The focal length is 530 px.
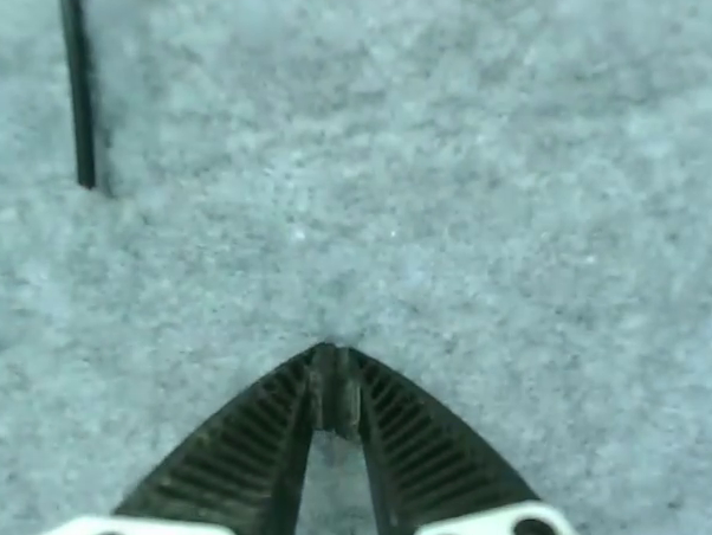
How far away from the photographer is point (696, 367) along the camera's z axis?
11.2 cm

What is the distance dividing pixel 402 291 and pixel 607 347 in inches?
1.77

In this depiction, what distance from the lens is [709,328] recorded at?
11.0 cm

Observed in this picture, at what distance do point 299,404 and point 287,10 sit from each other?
0.073 m

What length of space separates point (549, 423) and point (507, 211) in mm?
49

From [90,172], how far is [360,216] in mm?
53

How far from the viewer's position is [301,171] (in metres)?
0.109

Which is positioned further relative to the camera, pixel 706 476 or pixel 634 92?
pixel 706 476

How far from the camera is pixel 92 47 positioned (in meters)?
0.102

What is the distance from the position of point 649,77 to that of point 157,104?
0.093m

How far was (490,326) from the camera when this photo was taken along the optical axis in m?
0.111

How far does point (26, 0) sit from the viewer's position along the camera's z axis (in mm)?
101

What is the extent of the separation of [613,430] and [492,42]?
0.285ft

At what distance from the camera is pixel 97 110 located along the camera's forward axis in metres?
0.104

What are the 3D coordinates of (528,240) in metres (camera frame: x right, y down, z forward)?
(0.036, -0.005, 0.109)

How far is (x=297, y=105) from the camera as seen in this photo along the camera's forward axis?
0.343ft

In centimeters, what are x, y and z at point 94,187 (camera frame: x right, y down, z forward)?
(-5.1, -1.6, 10.6)

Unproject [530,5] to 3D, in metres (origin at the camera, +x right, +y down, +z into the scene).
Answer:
(0.032, -0.049, 0.098)

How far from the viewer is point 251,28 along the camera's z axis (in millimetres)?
99
